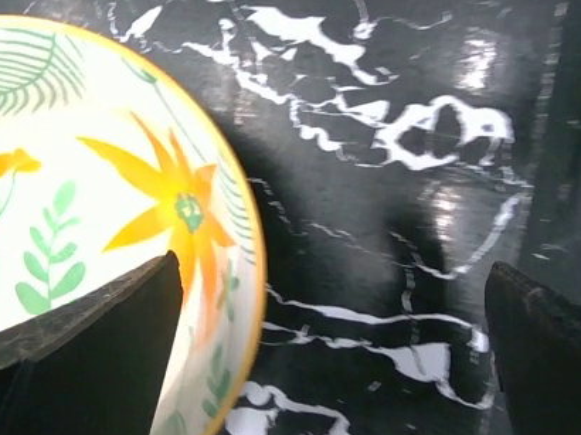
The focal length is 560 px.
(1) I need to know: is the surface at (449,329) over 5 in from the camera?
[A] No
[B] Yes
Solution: B
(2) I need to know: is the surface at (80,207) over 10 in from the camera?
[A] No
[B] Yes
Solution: A
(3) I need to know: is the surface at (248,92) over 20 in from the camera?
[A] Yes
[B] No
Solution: B
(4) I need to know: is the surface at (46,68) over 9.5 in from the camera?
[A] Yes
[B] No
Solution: B
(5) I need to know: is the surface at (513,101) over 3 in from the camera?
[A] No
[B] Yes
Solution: B
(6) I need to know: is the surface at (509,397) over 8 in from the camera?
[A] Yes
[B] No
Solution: B
